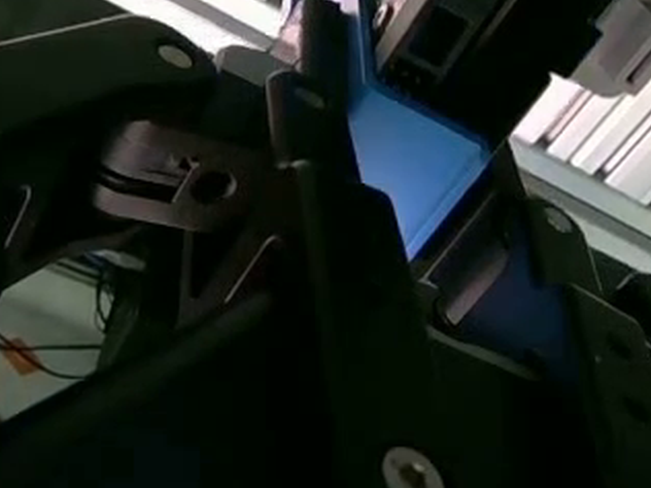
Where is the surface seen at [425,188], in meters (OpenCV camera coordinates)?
(0.016, -0.009, 0.134)

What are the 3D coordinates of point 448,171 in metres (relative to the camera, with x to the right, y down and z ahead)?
(0.020, -0.012, 0.132)

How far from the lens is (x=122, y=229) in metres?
0.107

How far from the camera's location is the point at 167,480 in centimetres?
6.5

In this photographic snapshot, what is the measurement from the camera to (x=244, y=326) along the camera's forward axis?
81 millimetres

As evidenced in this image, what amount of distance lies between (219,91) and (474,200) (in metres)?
0.048

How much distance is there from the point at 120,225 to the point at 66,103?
21 mm

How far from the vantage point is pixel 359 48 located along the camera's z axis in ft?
0.441

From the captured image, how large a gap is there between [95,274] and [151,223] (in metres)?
1.276

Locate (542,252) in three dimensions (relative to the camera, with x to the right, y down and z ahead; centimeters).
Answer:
(3.1, 0.1, 11.6)

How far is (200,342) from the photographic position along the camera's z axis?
7.7 centimetres

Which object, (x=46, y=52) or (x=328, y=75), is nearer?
(x=46, y=52)

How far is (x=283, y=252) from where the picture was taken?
90 millimetres

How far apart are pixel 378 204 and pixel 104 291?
4.305 feet

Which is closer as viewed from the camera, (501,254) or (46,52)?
(46,52)

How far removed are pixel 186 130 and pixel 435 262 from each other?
0.172ft

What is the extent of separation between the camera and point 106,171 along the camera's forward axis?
10.3cm

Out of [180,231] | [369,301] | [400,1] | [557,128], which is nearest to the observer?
[369,301]

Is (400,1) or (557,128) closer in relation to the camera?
(400,1)

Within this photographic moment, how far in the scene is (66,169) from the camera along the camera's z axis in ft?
0.322

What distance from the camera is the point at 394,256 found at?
90 mm

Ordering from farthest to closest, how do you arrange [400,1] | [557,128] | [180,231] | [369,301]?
[557,128], [400,1], [180,231], [369,301]

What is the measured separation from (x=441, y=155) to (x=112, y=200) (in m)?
0.053
